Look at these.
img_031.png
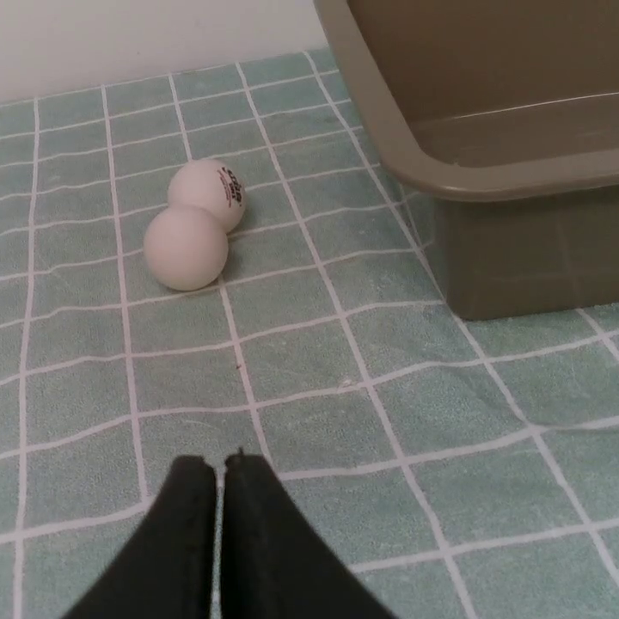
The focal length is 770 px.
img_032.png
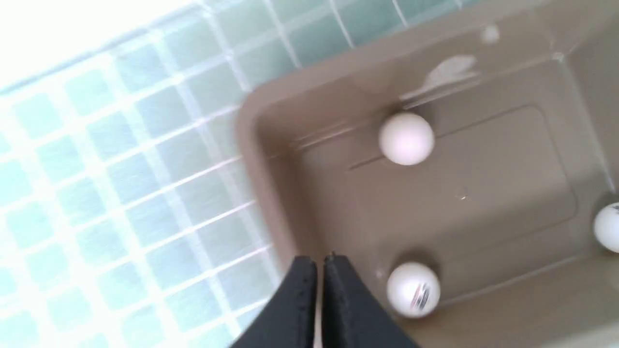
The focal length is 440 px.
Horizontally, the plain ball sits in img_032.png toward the right.
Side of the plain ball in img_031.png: left.
